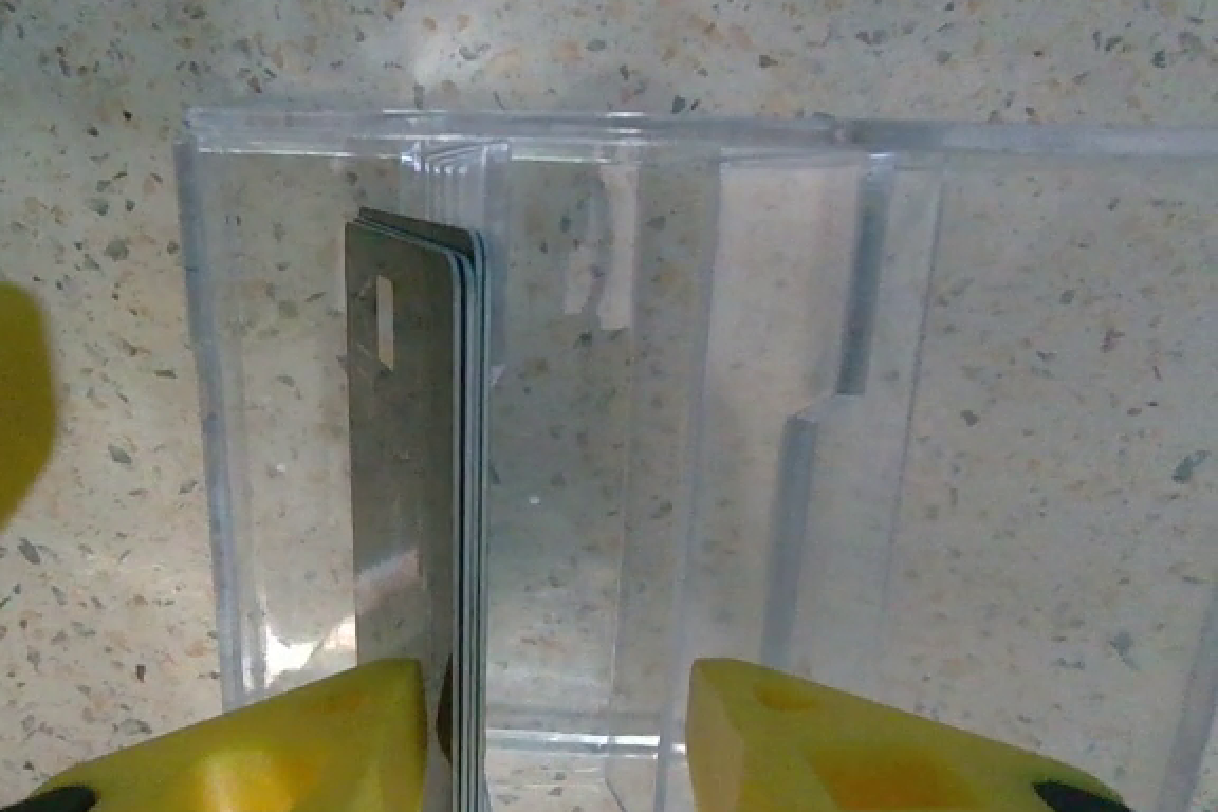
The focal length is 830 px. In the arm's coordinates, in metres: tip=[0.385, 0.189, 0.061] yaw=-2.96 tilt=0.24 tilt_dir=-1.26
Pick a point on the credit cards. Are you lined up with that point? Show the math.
Credit cards: pixel (419, 489)
Going straight down, the gripper lands at: (563, 533)
Offset right in the image: about -0.015 m
Offset up in the image: about 0.023 m
Image right, in the arm's axes = (cos(yaw), sin(yaw)) = (cos(-2.96), sin(-2.96)) = (-0.984, -0.181)
Image up, in the arm's axes = (-sin(yaw), cos(yaw)) = (0.181, -0.984)
Move = offset right * image right + offset up * image up = -0.015 * (-0.984, -0.181) + 0.023 * (0.181, -0.984) = (0.019, -0.020) m
Goal = tip + move = (0.385, 0.189) + (0.019, -0.020) = (0.404, 0.169) m
Length of the move = sqrt(0.019^2 + (-0.020)^2) = 0.028 m
Lined up (within 0.02 m)? 0.028 >= 0.02, so no
